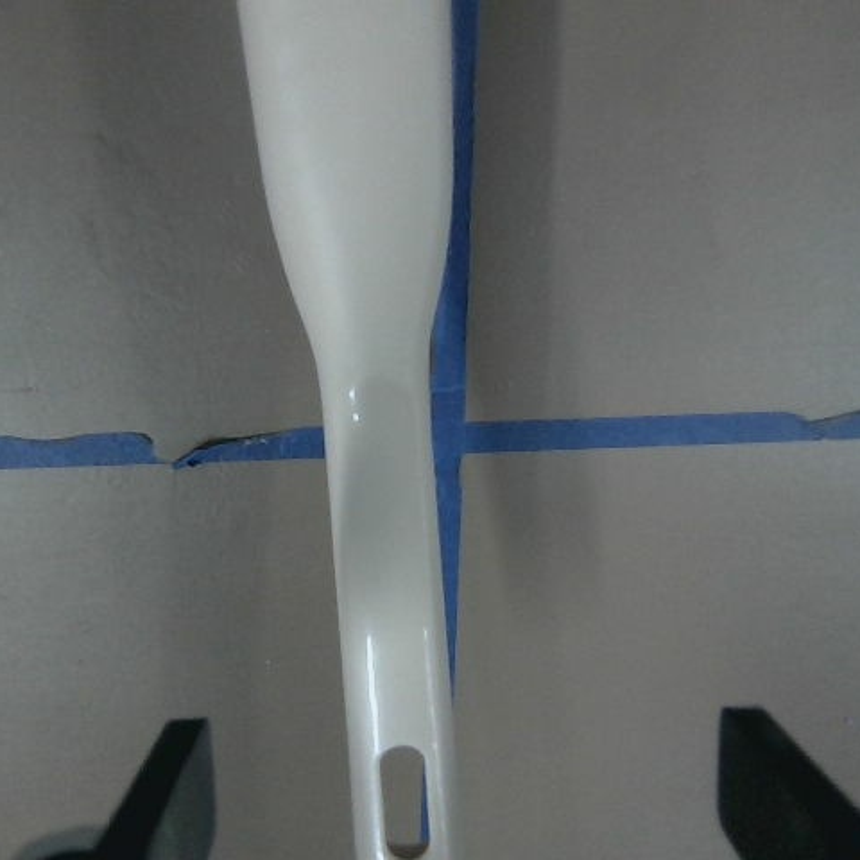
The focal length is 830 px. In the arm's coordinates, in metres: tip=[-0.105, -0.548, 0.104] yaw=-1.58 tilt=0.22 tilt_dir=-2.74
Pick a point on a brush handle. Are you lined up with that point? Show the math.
Brush handle: pixel (348, 76)
Spot straight below the gripper: (446, 676)
Gap right in the picture ≈ -0.015 m
Gap up in the picture ≈ 0.121 m
Picture right, in the arm's axes = (cos(yaw), sin(yaw)) = (cos(-1.58), sin(-1.58)) = (-0.009, -1.000)
Picture up, in the arm's axes = (-sin(yaw), cos(yaw)) = (1.000, -0.009)
Move = gap right × picture right + gap up × picture up = -0.015 × (-0.009, -1.000) + 0.121 × (1.000, -0.009) = (0.121, 0.014) m
New position = tip + move = (-0.105, -0.548) + (0.121, 0.014) = (0.016, -0.534) m
Distance to move = √(0.121² + 0.014²) = 0.122 m
Lined up (within 0.02 m)? 0.122 ≥ 0.02, so no
